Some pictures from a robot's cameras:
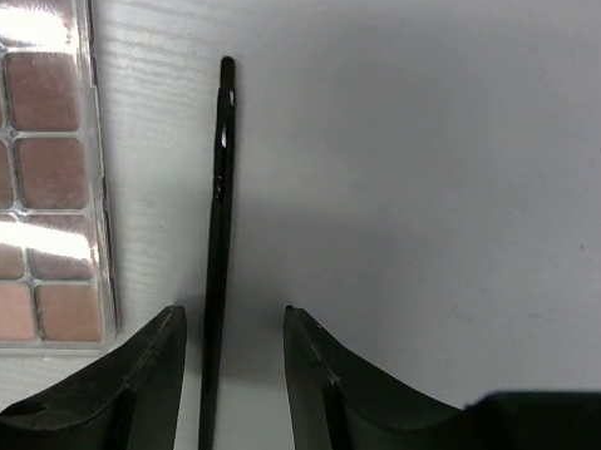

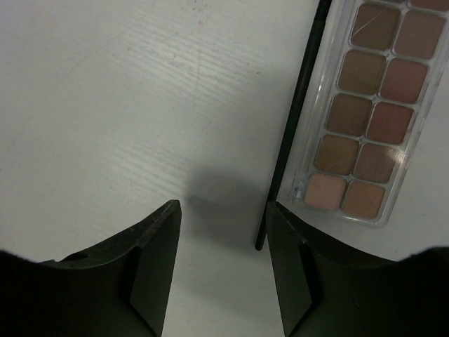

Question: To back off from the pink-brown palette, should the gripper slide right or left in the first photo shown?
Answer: right

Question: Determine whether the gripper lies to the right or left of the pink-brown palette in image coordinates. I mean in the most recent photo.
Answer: left

